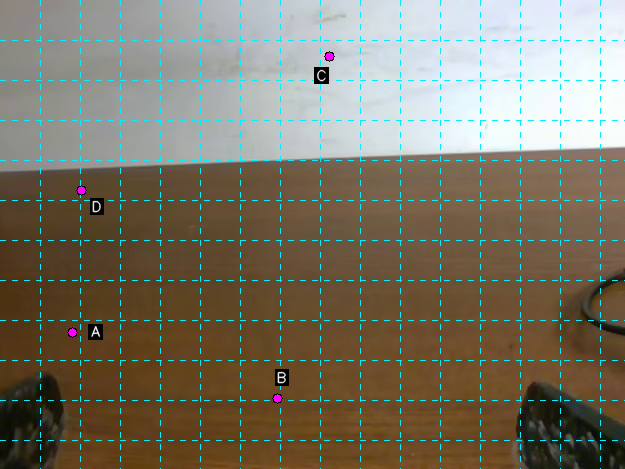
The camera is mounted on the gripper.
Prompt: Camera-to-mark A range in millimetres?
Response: ~380 millimeters

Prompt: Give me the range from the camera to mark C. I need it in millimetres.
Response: ~568 millimeters

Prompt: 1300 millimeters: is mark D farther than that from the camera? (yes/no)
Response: No

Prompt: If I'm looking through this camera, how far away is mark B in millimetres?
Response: ~309 millimeters

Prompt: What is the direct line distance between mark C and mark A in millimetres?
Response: ~406 millimeters

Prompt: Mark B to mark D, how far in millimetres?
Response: ~446 millimeters

